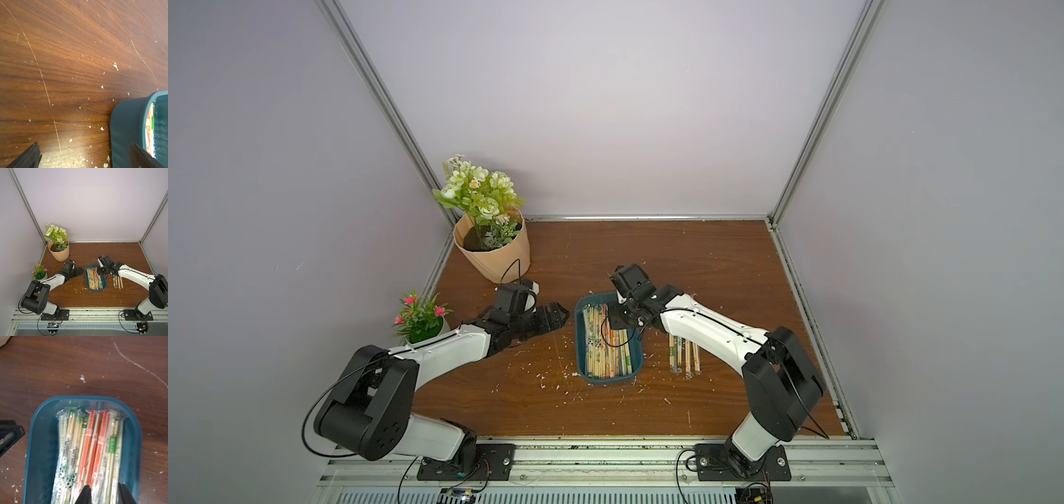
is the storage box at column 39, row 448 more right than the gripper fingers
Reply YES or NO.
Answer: NO
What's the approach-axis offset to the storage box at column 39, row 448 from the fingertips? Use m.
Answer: 0.097 m forward.
